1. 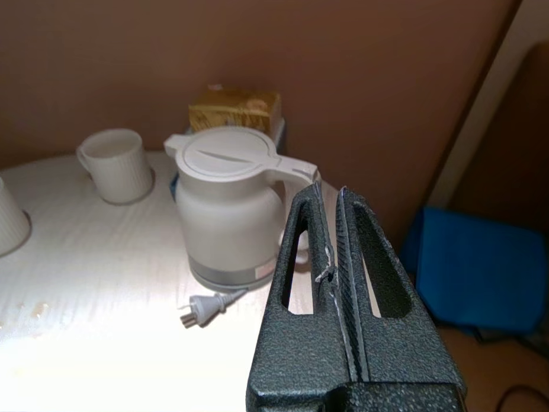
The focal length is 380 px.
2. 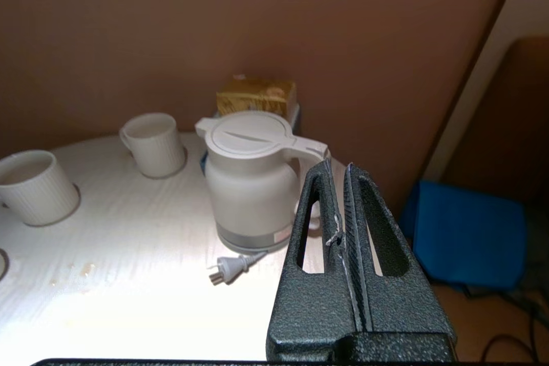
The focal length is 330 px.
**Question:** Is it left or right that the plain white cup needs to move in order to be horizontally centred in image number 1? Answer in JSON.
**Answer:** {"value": "right"}

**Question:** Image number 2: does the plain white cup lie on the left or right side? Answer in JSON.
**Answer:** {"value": "left"}

